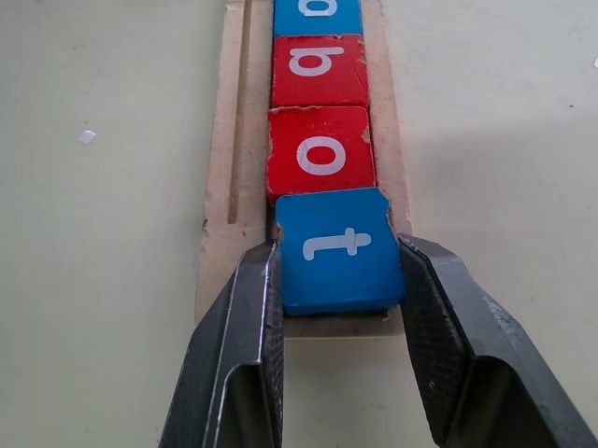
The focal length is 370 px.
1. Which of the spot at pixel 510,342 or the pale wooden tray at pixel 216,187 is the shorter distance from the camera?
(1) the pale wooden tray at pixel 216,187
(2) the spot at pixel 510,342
(2)
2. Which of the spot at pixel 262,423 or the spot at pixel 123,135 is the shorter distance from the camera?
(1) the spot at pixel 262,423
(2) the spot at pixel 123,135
(1)
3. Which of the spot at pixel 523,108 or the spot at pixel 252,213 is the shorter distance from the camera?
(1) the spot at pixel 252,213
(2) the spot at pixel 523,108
(1)
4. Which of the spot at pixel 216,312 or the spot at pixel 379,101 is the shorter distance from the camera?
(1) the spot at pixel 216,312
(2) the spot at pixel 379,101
(1)
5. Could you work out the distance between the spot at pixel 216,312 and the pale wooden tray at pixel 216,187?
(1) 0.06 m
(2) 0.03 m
(1)
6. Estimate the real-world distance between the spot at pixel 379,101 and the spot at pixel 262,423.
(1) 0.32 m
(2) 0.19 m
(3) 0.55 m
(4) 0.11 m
(4)
